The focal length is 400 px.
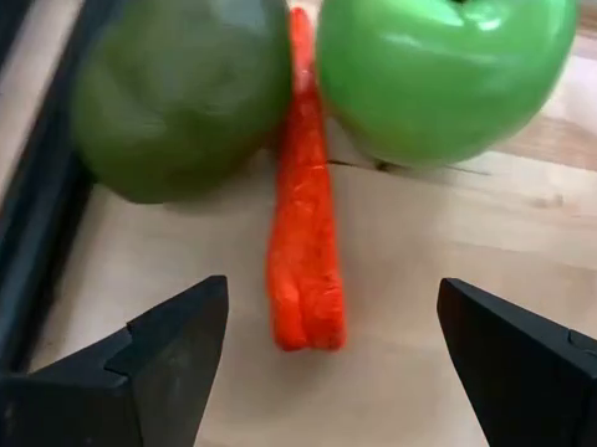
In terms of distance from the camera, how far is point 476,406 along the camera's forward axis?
0.09 meters

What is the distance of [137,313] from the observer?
0.520ft

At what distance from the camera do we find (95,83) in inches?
4.89

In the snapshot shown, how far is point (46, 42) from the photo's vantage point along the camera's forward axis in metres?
0.18

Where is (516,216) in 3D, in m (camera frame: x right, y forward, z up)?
(0.096, 0.175, 0.003)

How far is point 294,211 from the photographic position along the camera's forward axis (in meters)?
0.15

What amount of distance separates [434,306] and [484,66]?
0.09 m

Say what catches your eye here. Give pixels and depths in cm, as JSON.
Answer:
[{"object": "duller green fruit", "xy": [182, 106], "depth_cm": 12.3}, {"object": "green apple", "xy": [442, 75], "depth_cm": 11.7}]

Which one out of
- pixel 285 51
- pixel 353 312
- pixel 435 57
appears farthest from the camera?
pixel 353 312

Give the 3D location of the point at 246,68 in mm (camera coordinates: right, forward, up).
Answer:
(-16, 128, 49)

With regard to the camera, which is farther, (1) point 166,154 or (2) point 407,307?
(2) point 407,307

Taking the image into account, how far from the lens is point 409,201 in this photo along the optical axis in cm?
17.5

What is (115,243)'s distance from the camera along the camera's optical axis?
16.6 cm

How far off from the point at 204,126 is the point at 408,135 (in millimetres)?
66

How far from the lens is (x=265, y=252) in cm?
16.8

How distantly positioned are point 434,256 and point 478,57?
0.271 feet

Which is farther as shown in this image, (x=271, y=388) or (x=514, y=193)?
(x=514, y=193)

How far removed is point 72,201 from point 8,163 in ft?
0.11
